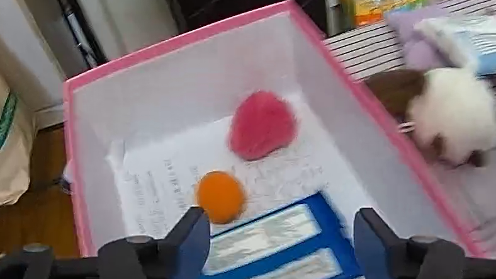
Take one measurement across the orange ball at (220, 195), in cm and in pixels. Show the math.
Real span ≈ 4.2 cm
Edge pixels: (206, 175), (236, 217)
Span in pixels = √((236 - 206)² + (217 - 175)²) = 52 px
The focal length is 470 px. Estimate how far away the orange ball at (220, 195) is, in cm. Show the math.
Distance from the camera = focal length · real span / span in pixels = 470 · 4.2 / 52 = 38.0 cm
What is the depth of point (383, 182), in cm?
33.6
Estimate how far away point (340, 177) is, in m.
0.399
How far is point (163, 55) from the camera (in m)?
0.388
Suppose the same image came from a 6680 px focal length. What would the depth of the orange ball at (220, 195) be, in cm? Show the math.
Distance from the camera = focal length · real span / span in pixels = 6680 · 4.2 / 52 = 539.5 cm
